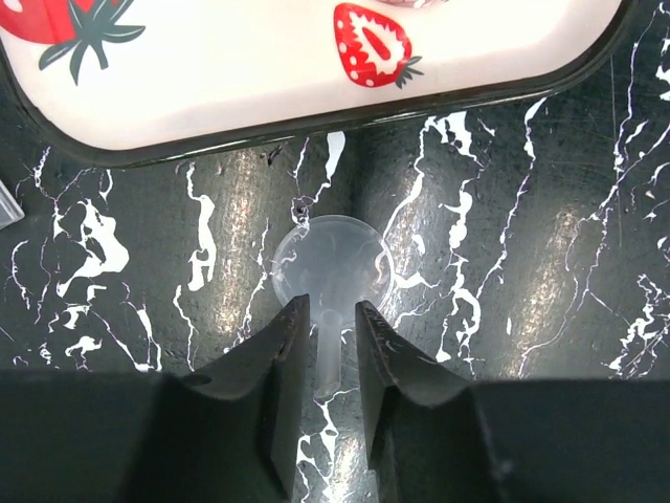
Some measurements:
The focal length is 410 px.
Find the depth of the point at (x=374, y=429). Answer in a sentence.
Along the camera's viewing axis, the point at (x=374, y=429) is 8.1 cm out.
Find the depth of the point at (x=377, y=401). Answer in a sentence.
Along the camera's viewing axis, the point at (x=377, y=401) is 7.7 cm out.
Find the depth of the point at (x=648, y=346). Answer in a sentence.
Along the camera's viewing axis, the point at (x=648, y=346) is 22.3 cm out.
Find the depth of the point at (x=640, y=371). Answer in a sentence.
Along the camera's viewing axis, the point at (x=640, y=371) is 22.8 cm out.
Find the depth of the point at (x=208, y=30). Answer in a sentence.
Along the camera's viewing axis, the point at (x=208, y=30) is 17.6 cm out.
